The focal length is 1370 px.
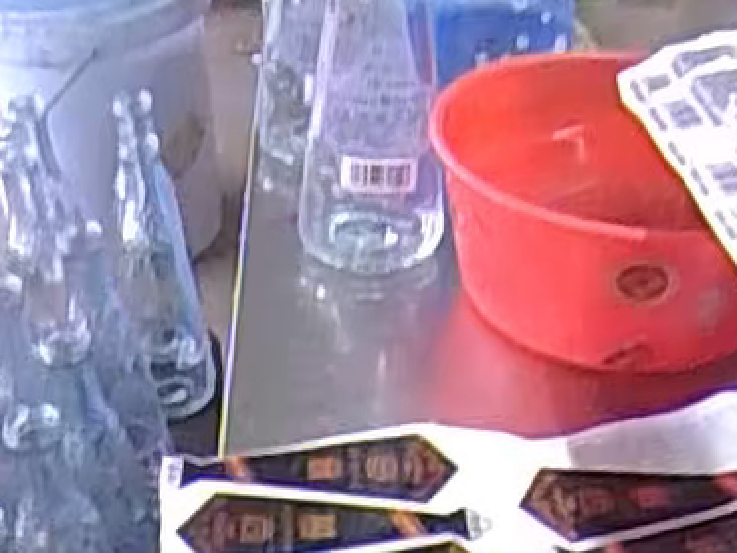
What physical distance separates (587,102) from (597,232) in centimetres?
17.0

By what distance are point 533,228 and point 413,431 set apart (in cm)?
9.3

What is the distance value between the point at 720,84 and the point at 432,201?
140 millimetres

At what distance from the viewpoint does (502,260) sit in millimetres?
575

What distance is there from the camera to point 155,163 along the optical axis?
954 millimetres

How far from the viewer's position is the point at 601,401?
56.8 cm

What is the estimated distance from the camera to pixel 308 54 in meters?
0.718

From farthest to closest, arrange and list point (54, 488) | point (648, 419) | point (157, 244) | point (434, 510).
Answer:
1. point (157, 244)
2. point (54, 488)
3. point (648, 419)
4. point (434, 510)

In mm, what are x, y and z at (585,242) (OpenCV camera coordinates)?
(84, -13, 533)

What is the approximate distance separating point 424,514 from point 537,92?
254 mm

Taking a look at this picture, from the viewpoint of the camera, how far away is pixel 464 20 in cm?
74.3

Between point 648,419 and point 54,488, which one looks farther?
point 54,488

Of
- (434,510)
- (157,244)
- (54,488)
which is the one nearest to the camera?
(434,510)

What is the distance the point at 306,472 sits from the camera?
1.706 ft

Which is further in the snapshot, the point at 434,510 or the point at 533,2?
the point at 533,2

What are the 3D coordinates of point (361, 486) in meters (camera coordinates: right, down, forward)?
(-0.003, 0.078, 0.515)

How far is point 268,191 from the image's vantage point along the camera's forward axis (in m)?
0.745

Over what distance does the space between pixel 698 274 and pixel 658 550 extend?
4.41 inches

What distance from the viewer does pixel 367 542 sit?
0.490 metres

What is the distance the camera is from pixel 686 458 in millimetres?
534

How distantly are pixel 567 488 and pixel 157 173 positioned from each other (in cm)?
51.1

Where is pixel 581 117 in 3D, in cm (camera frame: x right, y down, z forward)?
(10.6, -7.9, 68.3)

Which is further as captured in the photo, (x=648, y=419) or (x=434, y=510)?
(x=648, y=419)
